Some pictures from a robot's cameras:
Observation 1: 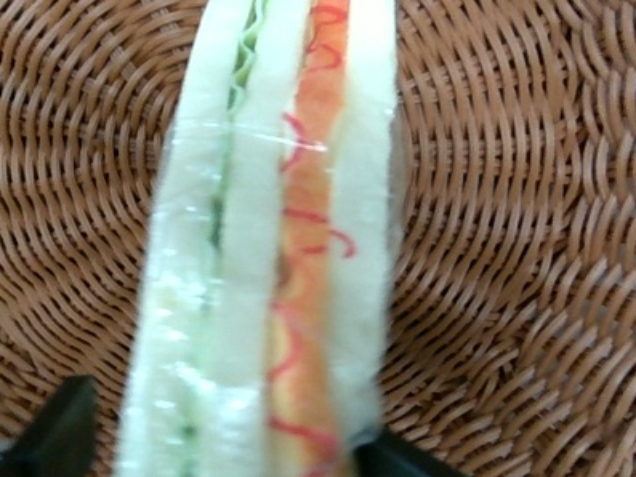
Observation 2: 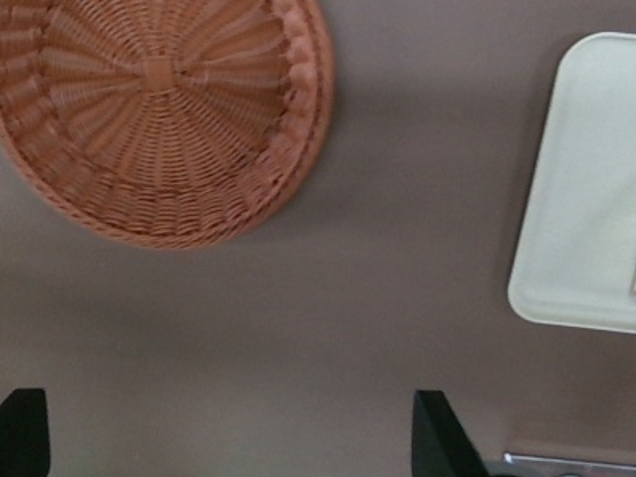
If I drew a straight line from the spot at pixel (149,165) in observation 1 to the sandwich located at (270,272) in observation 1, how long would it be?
Measured in 3D, the distance from the spot at pixel (149,165) in observation 1 to the sandwich located at (270,272) in observation 1 is 9.6 cm.
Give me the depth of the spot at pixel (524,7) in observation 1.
The camera is separated from the spot at pixel (524,7) in observation 1 by 18.5 cm.
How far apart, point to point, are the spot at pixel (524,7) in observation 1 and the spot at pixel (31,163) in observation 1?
Measured in 3D, the distance from the spot at pixel (524,7) in observation 1 to the spot at pixel (31,163) in observation 1 is 16.4 cm.
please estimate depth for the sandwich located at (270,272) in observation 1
The range from the camera to the sandwich located at (270,272) in observation 1 is 12.3 cm.
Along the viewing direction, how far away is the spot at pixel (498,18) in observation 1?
The spot at pixel (498,18) in observation 1 appears at a camera distance of 18.6 cm.
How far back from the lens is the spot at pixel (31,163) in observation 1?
As far as I can tell, the spot at pixel (31,163) in observation 1 is 20.1 cm from the camera.
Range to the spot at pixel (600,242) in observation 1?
The camera is separated from the spot at pixel (600,242) in observation 1 by 19.6 cm.
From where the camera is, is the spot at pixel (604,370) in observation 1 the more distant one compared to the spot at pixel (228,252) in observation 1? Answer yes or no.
Yes
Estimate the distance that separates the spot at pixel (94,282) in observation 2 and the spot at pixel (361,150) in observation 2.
Measured in 3D, the distance from the spot at pixel (94,282) in observation 2 to the spot at pixel (361,150) in observation 2 is 30.1 cm.
